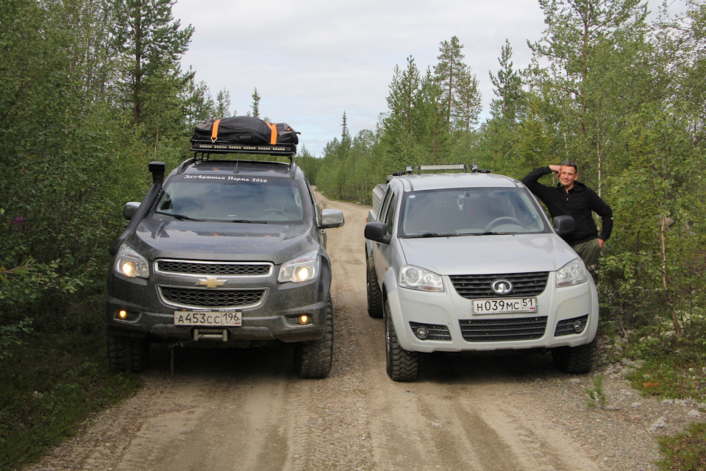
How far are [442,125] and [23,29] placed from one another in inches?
1458

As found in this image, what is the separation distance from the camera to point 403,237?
6809 mm

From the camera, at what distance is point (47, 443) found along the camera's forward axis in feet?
14.4

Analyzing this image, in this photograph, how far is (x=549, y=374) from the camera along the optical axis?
250 inches

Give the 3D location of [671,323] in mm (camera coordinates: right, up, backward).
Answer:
(3530, -975, -6836)

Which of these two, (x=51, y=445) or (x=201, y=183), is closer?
(x=51, y=445)

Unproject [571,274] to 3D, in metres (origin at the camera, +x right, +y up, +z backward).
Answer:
(2.11, -0.37, -5.95)

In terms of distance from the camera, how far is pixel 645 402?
523cm

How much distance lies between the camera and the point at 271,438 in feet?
15.2

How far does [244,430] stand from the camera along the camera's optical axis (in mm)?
4809

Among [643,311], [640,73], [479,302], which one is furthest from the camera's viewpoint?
[640,73]

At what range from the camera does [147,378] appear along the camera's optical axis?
20.1 feet

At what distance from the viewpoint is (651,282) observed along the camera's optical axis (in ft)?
22.2

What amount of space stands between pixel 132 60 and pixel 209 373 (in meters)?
14.9

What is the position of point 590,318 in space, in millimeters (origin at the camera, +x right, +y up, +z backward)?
(2273, -793, -5902)

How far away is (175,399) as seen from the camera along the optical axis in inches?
219

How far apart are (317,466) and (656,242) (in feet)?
15.1

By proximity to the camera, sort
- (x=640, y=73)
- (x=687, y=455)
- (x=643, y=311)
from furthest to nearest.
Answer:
(x=640, y=73) → (x=643, y=311) → (x=687, y=455)

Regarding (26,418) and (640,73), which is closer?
(26,418)

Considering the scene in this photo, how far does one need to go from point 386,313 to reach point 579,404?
210 cm

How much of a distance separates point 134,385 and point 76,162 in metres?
2.40

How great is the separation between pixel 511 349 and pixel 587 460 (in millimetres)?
1626

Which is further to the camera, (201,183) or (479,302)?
(201,183)
